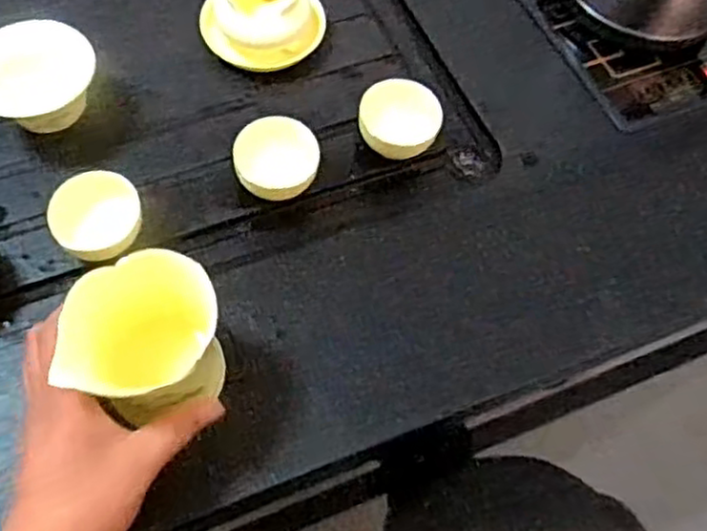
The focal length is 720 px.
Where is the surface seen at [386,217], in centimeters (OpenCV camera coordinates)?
(2.2, -3.8, 53.4)

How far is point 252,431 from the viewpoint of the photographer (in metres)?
0.451

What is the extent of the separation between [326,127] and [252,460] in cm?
25.1

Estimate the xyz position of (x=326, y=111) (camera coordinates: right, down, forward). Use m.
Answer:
(-0.023, -0.124, 0.561)

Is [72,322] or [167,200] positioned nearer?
[72,322]

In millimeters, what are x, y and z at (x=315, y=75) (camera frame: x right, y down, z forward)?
(-33, -158, 576)

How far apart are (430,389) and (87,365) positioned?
0.758 feet

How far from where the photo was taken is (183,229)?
50.5cm

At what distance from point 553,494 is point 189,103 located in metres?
0.370

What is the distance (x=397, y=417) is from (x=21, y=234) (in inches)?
11.16

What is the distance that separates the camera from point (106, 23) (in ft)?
1.845

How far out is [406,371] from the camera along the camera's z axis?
49.3 centimetres

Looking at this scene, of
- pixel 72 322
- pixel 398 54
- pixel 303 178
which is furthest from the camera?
pixel 398 54

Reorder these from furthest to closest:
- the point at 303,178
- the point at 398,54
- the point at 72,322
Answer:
the point at 398,54 > the point at 303,178 > the point at 72,322

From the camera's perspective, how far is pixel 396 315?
50.7 cm

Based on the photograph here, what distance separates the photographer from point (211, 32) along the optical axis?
1.817ft

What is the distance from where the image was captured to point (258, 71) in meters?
0.567

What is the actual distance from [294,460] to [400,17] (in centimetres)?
37.8

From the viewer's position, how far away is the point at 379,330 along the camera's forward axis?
0.500 meters

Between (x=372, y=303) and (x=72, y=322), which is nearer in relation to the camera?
(x=72, y=322)

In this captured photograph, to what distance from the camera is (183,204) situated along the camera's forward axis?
20.19 inches

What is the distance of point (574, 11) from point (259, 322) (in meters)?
0.385

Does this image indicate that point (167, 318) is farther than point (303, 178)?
No
